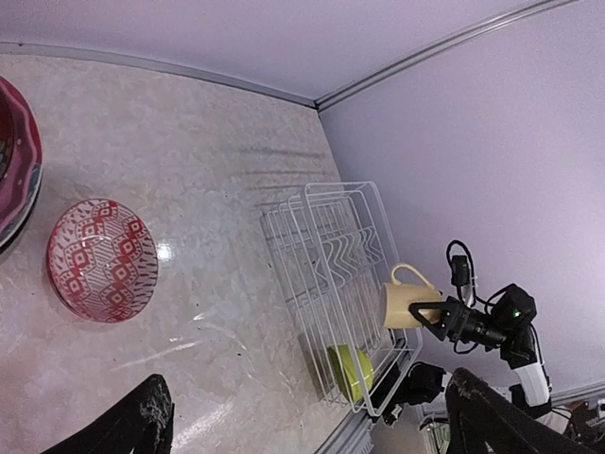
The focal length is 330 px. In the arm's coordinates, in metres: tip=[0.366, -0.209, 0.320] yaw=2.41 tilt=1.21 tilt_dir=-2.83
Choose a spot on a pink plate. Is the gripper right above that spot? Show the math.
Pink plate: at (101, 248)
Spot straight below the gripper: (63, 366)
Error right in the image ≈ 0.011 m
Error up in the image ≈ 0.128 m
Image right, in the arm's axes = (cos(yaw), sin(yaw)) = (cos(2.41), sin(2.41)) = (-0.744, 0.668)
Image up, in the arm's axes = (-sin(yaw), cos(yaw)) = (-0.668, -0.744)
Move = error right * image right + error up * image up = 0.011 * (-0.744, 0.668) + 0.128 * (-0.668, -0.744) = (-0.094, -0.088) m
Goal = tip + move = (0.366, -0.209) + (-0.094, -0.088) = (0.272, -0.297) m
Length of the move = sqrt((-0.094)^2 + (-0.088)^2) = 0.129 m
Lined up (within 0.02 m)? 0.129 >= 0.02, so no
